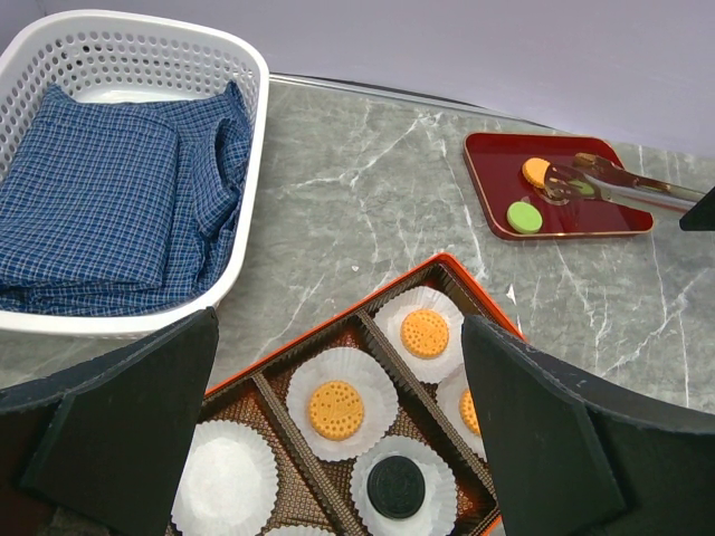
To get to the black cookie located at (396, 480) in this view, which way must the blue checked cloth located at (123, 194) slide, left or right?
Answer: Right.
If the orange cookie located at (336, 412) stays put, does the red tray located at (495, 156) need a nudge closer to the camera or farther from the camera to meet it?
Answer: Closer.
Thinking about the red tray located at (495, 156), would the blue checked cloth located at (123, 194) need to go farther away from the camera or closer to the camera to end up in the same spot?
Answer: Farther.
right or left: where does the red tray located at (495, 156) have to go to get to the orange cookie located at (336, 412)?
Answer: Left.
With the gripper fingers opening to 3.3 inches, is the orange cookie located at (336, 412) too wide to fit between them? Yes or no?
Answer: No.
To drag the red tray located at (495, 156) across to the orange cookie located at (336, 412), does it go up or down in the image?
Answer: Down.
